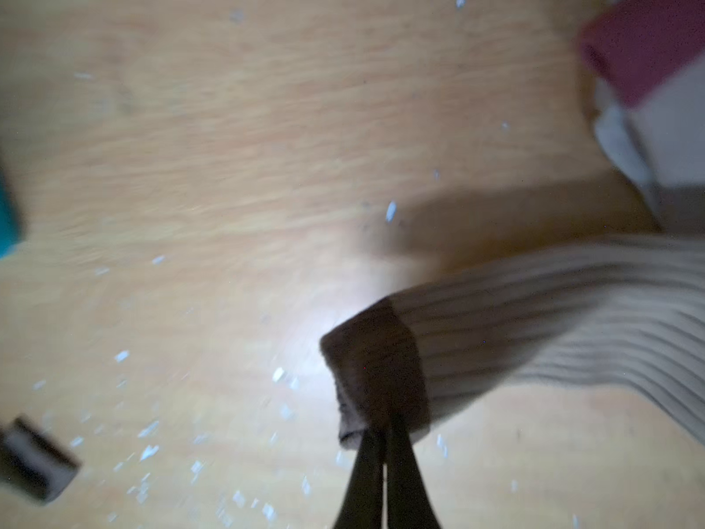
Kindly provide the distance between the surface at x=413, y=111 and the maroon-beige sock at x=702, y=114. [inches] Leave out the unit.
3.3
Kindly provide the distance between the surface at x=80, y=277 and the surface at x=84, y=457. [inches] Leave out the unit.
6.4
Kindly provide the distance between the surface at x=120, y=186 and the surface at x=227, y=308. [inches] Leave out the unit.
3.3
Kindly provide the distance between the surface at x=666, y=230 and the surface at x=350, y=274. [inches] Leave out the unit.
4.8
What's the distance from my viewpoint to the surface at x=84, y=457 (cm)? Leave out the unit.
26.3
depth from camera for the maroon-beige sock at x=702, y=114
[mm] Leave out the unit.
73
